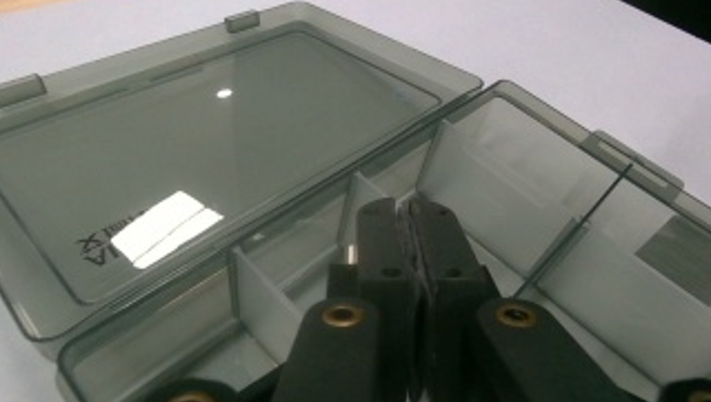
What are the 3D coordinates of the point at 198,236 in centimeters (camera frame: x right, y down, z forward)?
(-5.8, 1.3, 17.8)

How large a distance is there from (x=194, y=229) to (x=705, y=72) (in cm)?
36.1

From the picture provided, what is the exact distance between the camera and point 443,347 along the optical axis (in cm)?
6.3

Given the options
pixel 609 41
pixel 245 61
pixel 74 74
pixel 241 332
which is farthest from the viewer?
pixel 609 41

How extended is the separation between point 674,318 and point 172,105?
0.22 metres

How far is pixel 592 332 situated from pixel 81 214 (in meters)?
0.20

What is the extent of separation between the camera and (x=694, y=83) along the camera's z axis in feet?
1.07

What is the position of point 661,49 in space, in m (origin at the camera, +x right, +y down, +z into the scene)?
(0.224, -0.111, 0.352)

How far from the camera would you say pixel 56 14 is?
265mm

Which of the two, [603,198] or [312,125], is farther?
[312,125]

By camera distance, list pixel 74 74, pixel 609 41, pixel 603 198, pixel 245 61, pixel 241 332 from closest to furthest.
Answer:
pixel 241 332, pixel 603 198, pixel 74 74, pixel 245 61, pixel 609 41

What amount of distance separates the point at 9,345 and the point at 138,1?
21.6 cm

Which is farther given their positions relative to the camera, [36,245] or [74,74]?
[74,74]

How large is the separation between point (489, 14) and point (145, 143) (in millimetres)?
256

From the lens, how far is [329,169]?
0.21 m

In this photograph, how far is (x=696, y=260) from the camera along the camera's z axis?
0.611 ft

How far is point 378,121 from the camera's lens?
0.24 m

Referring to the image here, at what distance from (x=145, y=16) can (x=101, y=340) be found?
22.0 centimetres

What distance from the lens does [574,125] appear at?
0.679 ft

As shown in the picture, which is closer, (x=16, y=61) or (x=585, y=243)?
(x=585, y=243)

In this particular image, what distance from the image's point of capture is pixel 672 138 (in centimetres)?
27.9

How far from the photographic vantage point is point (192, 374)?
147 mm

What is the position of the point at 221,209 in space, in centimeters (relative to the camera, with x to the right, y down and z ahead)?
(-5.3, 0.4, 18.9)
